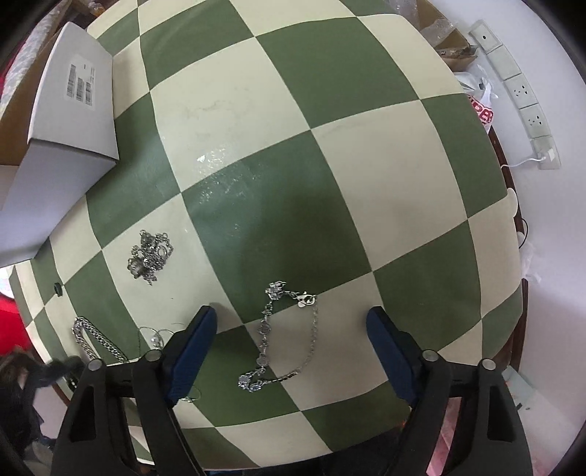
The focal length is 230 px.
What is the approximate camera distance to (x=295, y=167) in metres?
0.107

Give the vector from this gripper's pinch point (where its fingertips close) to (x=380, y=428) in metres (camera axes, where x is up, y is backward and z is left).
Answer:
(-0.116, -0.006, -0.075)

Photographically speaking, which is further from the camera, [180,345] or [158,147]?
[158,147]

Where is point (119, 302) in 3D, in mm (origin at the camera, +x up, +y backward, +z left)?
(-37, -118, 118)

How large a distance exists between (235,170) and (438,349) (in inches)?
6.88

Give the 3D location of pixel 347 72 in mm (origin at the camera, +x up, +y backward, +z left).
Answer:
(102, -98, -32)

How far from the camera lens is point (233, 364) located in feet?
0.407

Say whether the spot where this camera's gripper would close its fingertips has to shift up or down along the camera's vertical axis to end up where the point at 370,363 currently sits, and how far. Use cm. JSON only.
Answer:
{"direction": "down", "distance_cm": 3.6}

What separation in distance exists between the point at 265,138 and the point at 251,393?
0.156 metres

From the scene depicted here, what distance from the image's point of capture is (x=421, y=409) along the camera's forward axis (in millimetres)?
45

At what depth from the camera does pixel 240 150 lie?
4.16 inches

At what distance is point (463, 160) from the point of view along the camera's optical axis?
0.344ft

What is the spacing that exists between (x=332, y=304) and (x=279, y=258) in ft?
0.125

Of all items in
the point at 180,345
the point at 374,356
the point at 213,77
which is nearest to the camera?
the point at 180,345

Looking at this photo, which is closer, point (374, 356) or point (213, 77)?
point (213, 77)

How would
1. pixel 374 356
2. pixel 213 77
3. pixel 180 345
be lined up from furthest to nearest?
pixel 374 356, pixel 213 77, pixel 180 345

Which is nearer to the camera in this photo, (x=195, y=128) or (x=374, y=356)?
(x=195, y=128)

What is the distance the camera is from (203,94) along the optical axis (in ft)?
0.327

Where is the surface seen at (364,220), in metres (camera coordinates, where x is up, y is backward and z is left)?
(0.014, -0.111, -0.038)

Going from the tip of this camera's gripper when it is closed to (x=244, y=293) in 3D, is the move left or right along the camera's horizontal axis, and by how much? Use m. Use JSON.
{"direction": "left", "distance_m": 0.026}

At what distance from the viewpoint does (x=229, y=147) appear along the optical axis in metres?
0.105

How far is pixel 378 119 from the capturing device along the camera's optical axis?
0.102 meters

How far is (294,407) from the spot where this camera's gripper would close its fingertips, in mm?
75

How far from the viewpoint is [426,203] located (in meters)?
0.109

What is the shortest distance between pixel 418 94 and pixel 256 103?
0.099 meters

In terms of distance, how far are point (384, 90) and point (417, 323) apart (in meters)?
0.142

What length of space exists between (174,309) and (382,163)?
0.143m
